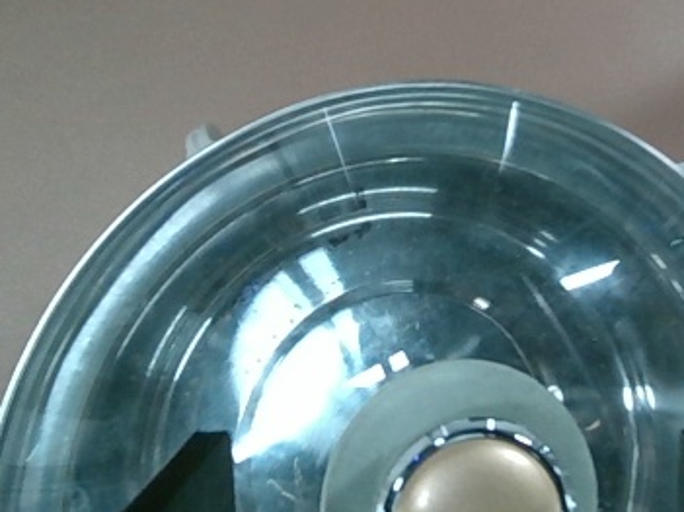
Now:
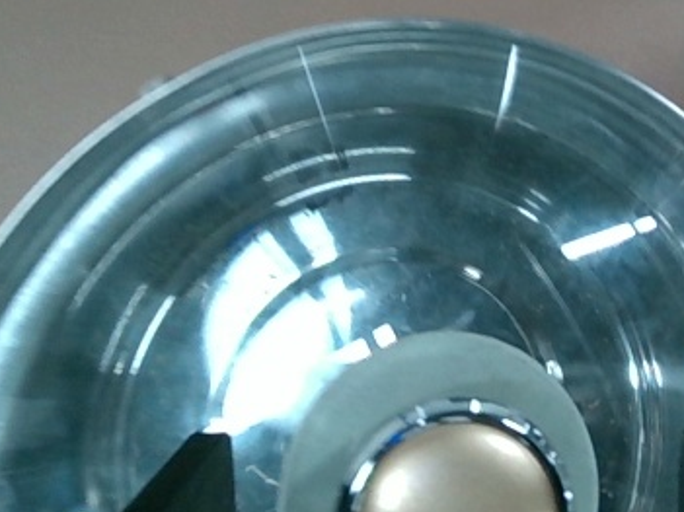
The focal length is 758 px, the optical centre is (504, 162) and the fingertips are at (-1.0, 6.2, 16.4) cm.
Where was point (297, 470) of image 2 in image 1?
[335, 482]
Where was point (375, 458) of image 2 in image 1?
[405, 470]
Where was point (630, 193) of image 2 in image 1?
[627, 235]
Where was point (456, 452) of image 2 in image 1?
[476, 463]
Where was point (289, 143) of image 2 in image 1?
[315, 187]
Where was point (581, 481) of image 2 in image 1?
[583, 491]
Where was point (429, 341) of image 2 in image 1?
[450, 368]
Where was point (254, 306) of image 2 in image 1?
[280, 333]
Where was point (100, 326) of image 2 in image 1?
[147, 352]
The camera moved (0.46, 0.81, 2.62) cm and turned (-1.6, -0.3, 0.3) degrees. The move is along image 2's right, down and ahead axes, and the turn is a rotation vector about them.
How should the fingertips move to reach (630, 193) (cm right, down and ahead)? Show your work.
In image 1: (627, 235)
Lens distortion: small
With the camera's turn undone = (627, 235) rotated by (1.6, 0.3, -0.3) degrees = (631, 213)
Shift in y = 213 - 193 = 20 px
Pixels from centre = 213 - 162 = 51 px
Depth = (focal length · move down - pixels from centre · move ahead) / shift = (758 · 0.81 - 51 · 2.62) / 20 = (613.98 - 133.62) / 20 = 480.36 / 20 = 24.0 cm
Right of the camera = (x - centre x) · depth / focal length = (630 - 504) · 24.0 / 758 = 4.0 cm
Down from the camera = (y - centre y) · depth / focal length = (193 - 162) · 24.0 / 758 = 1.0 cm
Offset = (right, down, depth) - fingertips = (4.0, 1.0, 24.0) - (-1.0, 6.2, 16.4) = (5.0, -5.2, 7.6) cm
Between the fingers? no
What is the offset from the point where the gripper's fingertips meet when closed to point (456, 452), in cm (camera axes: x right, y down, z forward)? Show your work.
In image 1: (476, 463)
Lens distortion: small
With the camera's turn undone = (476, 463) rotated by (1.6, 0.3, -0.3) degrees = (482, 439)
Shift in x = 482 - 456 = 26 px
Pixels from centre = 482 - 504 = -22 px
Depth = (focal length · move right - pixels from centre · move ahead) / shift = (758 · 0.46 - (-22) · 2.62) / 26 = (348.68 - (-57.64)) / 26 = 406.32 / 26 = 15.6 cm
Right of the camera = (x - centre x) · depth / focal length = (456 - 504) · 15.6 / 758 = -1.0 cm
Down from the camera = (y - centre y) · depth / focal length = (452 - 162) · 15.6 / 758 = 6.0 cm
Offset = (right, down, depth) - fingertips = (-1.0, 6.0, 15.6) - (-1.0, 6.2, 16.4) = (0.0, -0.2, -0.8) cm
Between the fingers? yes
